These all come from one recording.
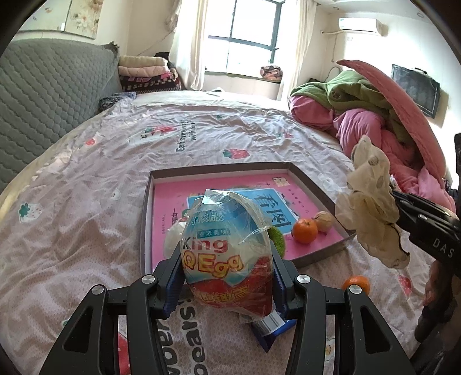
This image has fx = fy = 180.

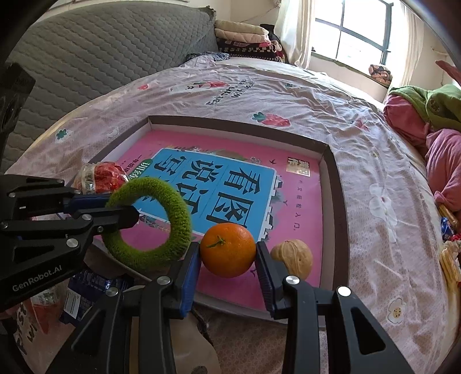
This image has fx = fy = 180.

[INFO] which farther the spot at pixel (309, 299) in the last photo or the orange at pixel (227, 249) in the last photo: the orange at pixel (227, 249) in the last photo
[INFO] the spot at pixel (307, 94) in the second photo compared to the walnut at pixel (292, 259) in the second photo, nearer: the walnut at pixel (292, 259) in the second photo
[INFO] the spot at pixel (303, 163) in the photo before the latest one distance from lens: 18.6 in
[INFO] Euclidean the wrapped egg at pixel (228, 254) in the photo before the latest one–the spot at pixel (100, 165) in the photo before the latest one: 16.2 in
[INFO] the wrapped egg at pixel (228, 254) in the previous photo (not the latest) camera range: 3.0 in
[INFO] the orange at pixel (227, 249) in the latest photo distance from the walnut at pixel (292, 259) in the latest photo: 1.8 in
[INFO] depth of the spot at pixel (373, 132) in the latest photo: 13.1 in
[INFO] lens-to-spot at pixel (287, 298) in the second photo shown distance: 2.8 in
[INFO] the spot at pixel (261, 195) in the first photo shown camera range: 12.9 in
